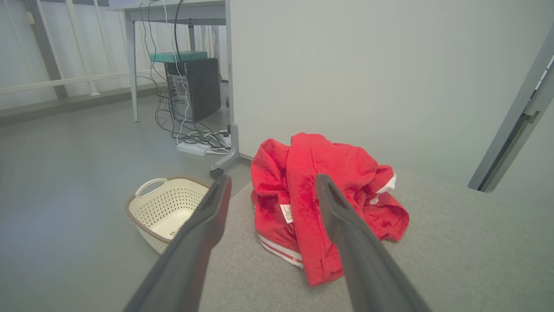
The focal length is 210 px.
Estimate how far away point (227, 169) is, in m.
1.05
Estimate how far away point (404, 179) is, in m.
0.44
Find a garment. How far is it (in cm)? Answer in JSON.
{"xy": [287, 167], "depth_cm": 29.7}
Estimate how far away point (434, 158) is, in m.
0.68
